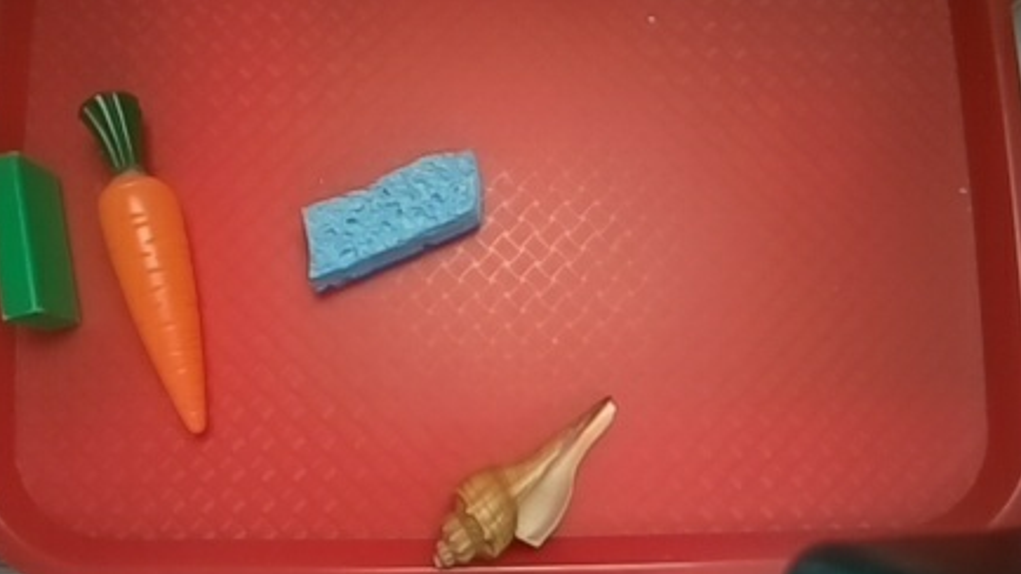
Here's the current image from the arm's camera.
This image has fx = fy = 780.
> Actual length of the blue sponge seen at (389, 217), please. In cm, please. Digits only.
7
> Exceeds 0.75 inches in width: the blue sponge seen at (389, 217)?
yes
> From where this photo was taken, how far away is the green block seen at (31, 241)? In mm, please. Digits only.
275
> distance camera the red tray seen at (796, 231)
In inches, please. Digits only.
12
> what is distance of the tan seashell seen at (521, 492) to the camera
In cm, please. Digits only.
27
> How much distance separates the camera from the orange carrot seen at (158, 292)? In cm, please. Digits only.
27
